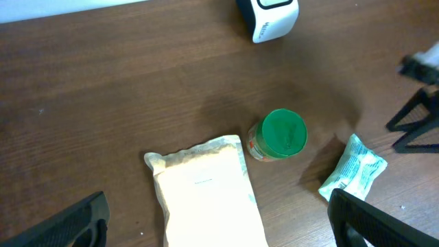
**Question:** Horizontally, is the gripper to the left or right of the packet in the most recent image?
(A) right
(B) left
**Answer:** (B) left

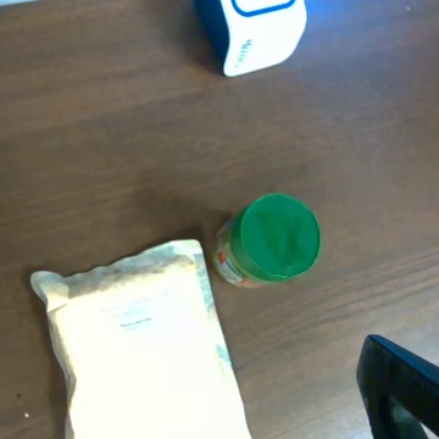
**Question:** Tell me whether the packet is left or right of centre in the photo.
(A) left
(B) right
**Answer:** (A) left

